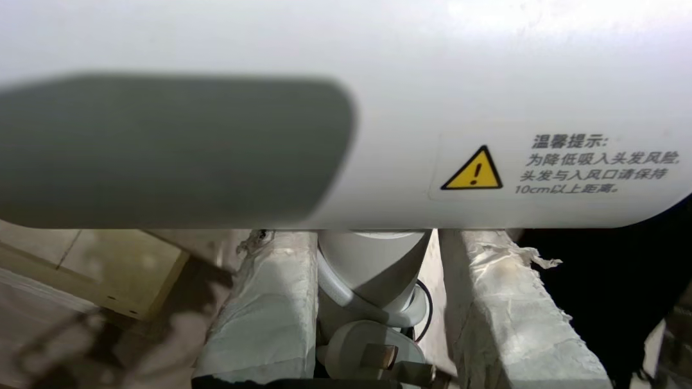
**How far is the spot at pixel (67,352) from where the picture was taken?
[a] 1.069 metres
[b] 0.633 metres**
[b] 0.633 metres

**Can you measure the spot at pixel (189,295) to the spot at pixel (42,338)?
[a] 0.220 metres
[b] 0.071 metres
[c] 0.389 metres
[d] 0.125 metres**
[a] 0.220 metres

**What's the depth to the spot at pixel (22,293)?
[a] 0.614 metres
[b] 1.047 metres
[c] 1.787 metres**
[a] 0.614 metres

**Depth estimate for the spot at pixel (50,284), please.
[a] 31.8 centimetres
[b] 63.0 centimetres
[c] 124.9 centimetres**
[b] 63.0 centimetres

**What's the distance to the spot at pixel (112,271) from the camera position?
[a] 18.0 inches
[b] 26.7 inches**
[b] 26.7 inches

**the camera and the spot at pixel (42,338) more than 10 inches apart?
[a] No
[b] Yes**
[b] Yes

